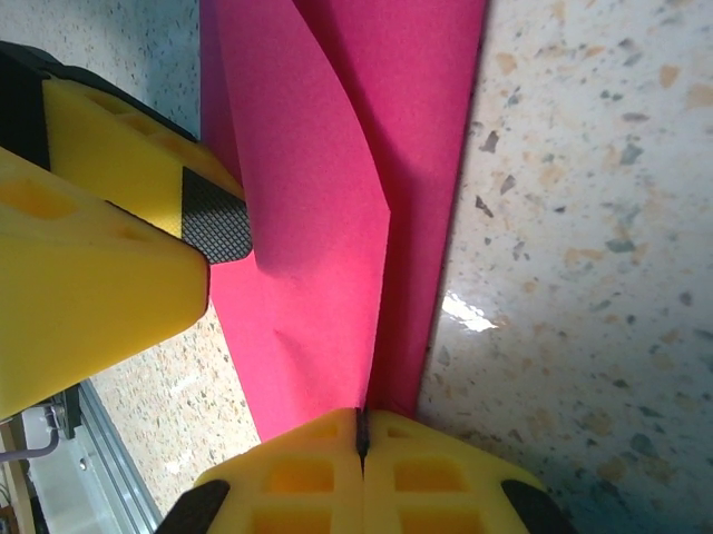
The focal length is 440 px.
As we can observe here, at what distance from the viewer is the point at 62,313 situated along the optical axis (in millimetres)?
68

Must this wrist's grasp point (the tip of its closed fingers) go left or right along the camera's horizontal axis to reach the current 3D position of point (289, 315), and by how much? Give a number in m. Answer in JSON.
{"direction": "left", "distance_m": 0.018}

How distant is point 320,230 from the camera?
0.094 metres

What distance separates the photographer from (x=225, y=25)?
10.4 cm

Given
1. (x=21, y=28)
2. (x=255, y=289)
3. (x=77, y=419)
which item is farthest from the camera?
(x=77, y=419)

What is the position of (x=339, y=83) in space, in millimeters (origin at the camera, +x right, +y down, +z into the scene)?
(-4, -36, 83)

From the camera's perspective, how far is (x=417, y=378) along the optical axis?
0.282 ft

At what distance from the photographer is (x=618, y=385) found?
0.061 metres

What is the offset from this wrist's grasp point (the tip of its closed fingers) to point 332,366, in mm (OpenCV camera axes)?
(-7, -13, 6)

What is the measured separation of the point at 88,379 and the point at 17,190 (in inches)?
12.13

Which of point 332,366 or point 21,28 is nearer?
point 332,366

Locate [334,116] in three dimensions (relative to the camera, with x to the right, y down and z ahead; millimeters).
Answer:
(-5, -31, 85)

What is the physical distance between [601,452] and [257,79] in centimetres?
9.9

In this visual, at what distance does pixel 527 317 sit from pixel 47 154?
0.124 m

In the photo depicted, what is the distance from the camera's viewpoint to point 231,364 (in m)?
0.146

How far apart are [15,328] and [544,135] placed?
3.27 inches

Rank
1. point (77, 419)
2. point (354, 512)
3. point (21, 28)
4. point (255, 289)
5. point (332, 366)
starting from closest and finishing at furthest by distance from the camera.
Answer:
point (354, 512), point (332, 366), point (255, 289), point (21, 28), point (77, 419)

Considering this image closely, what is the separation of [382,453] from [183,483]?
6.74 inches

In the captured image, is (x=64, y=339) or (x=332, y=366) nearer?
(x=64, y=339)

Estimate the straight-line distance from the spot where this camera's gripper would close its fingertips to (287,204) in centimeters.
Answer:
5.3

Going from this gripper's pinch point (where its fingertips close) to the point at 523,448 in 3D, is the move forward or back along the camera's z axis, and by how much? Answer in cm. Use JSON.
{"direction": "back", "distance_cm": 2.0}

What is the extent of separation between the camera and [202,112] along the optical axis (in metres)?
0.130

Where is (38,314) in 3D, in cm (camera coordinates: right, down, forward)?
(-4.9, 0.7, 6.6)

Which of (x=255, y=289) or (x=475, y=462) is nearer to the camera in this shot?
(x=475, y=462)

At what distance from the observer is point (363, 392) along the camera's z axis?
9.1 cm

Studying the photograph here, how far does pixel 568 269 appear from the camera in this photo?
63mm
